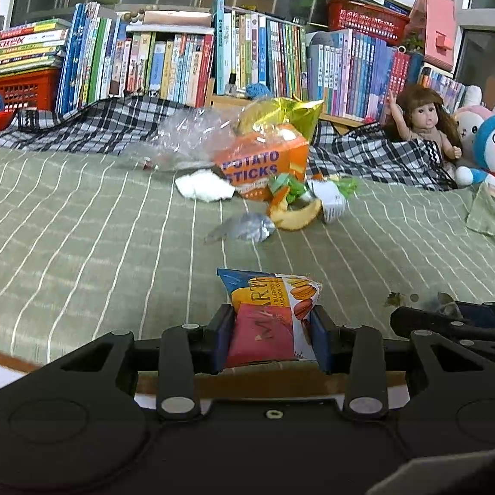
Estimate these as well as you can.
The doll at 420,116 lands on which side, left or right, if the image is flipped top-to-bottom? right
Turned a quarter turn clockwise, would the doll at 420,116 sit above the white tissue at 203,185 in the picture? no
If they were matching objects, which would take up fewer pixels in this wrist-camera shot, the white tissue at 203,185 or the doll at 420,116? the doll
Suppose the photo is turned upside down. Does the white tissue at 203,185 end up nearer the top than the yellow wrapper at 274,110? yes
